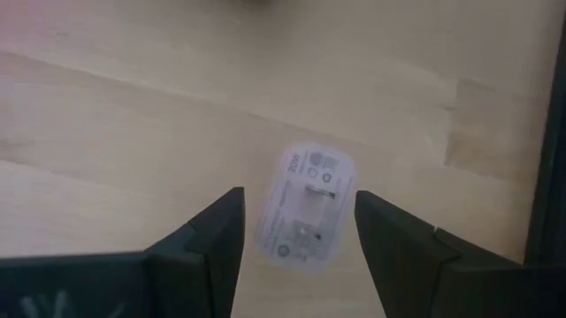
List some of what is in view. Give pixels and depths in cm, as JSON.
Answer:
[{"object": "small white charger plug", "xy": [307, 209], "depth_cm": 13.4}]

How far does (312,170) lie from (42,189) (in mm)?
121

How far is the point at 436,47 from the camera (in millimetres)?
144

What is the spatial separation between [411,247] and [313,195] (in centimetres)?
6.7

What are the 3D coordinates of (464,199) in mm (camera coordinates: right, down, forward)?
(89, 20, 140)

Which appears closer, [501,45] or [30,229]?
[30,229]

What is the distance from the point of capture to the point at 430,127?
0.14 meters

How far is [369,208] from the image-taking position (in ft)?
0.30

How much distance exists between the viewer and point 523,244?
0.14m

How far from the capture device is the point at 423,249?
66 millimetres

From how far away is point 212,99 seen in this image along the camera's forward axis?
13.5cm

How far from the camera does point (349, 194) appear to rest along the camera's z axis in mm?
136

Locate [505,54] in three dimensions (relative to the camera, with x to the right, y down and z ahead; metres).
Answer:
(0.115, -0.053, 0.147)

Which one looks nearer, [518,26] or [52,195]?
[52,195]

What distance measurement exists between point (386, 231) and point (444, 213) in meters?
0.07

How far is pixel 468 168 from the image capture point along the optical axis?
0.14 m

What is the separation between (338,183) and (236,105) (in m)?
0.06
